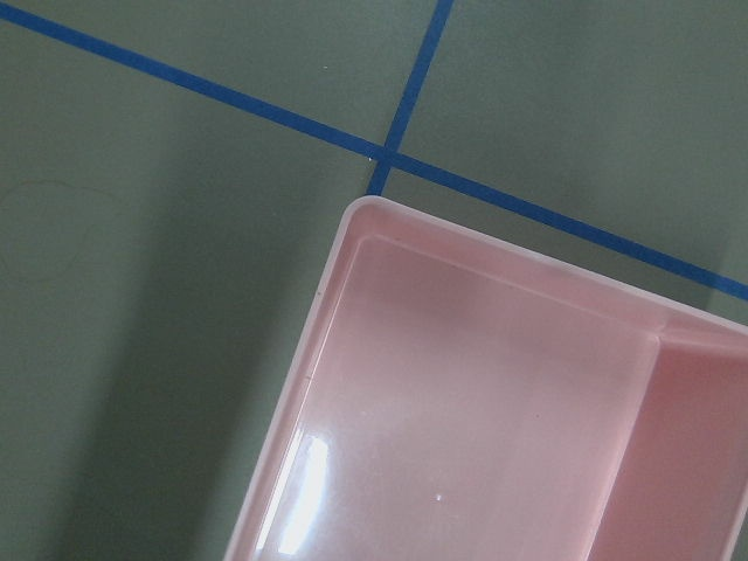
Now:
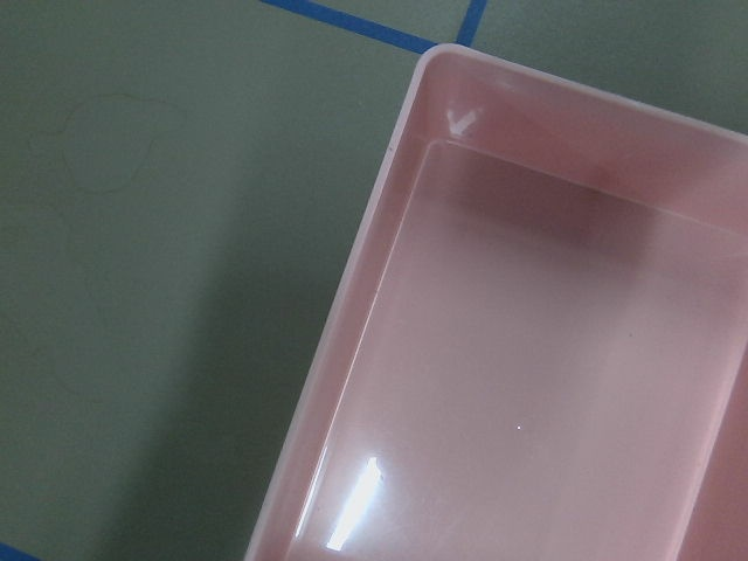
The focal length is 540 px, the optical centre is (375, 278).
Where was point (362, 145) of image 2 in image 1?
[296, 238]
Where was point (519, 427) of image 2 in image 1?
[438, 498]
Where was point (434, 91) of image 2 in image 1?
[361, 221]
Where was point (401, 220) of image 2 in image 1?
[332, 311]
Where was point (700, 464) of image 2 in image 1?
[591, 526]
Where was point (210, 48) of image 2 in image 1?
[144, 136]
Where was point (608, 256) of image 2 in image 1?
[519, 345]
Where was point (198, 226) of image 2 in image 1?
[134, 314]
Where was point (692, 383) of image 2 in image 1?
[587, 457]
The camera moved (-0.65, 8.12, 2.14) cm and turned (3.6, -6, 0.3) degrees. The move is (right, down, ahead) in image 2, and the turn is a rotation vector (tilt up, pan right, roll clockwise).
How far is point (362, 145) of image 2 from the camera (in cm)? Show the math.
Match in image 1: (296, 238)
Lens distortion: small
Without the rotation = (296, 238) rotated by (-3.6, 6, -0.3) degrees = (353, 273)
Parallax in y = 273 - 145 = 128 px
Pixels from centre = 273 - 278 = -5 px
Depth = (focal length * move down - pixels from centre * move ahead) / parallax = (540 * 8.12 - (-5) * 2.14) / 128 = (4384.8 - (-10.7)) / 128 = 4395.5 / 128 = 34.3 cm
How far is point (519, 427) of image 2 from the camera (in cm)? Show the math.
Match in image 1: (438, 498)
Lens distortion: small
Without the rotation = (438, 498) rotated by (-3.6, 6, -0.3) degrees = (500, 543)
Parallax in y = 543 - 427 = 116 px
Pixels from centre = 543 - 278 = 265 px
Depth = (focal length * move down - pixels from centre * move ahead) / parallax = (540 * 8.12 - 265 * 2.14) / 116 = (4384.8 - 567.1) / 116 = 3817.7 / 116 = 32.9 cm
